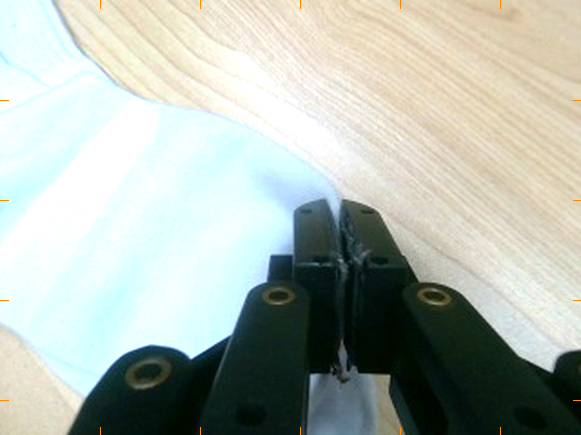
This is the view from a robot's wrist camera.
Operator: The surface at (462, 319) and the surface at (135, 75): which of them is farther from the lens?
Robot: The surface at (135, 75)
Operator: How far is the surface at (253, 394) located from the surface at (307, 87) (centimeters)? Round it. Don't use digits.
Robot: Twelve centimetres
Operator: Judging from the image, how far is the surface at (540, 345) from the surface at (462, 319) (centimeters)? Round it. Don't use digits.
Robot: Eight centimetres
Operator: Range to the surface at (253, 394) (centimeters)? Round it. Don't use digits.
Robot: Five centimetres
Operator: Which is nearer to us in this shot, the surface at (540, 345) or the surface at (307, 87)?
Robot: The surface at (540, 345)
